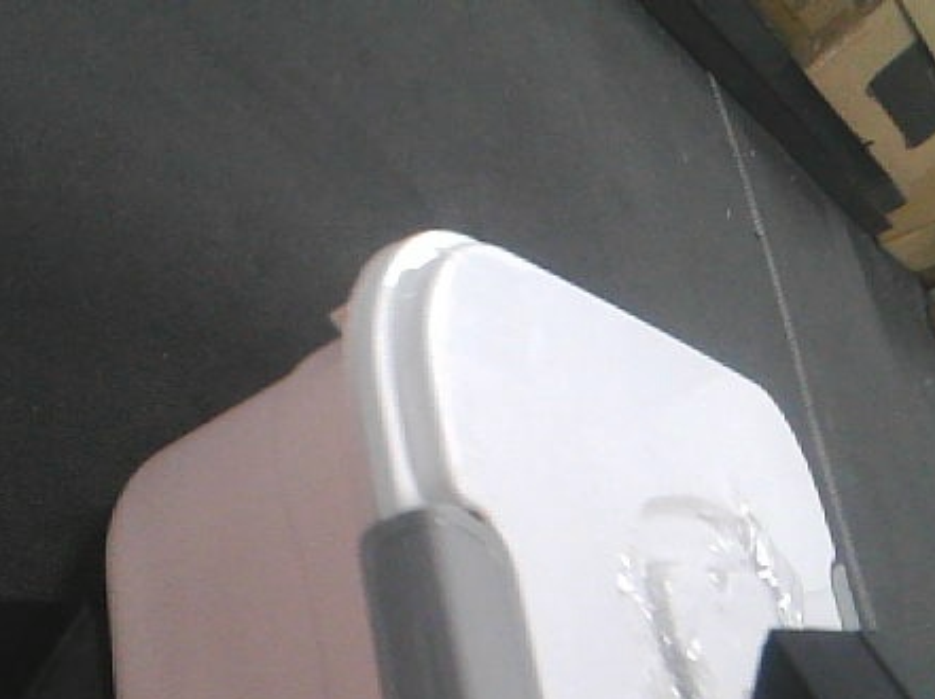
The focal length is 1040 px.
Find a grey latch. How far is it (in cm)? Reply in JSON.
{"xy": [446, 613], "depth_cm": 22.3}
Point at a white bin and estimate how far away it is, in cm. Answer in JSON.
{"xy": [615, 471], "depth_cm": 30.8}
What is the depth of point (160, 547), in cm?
32.3
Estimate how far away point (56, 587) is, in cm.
32.3
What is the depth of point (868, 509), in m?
1.358
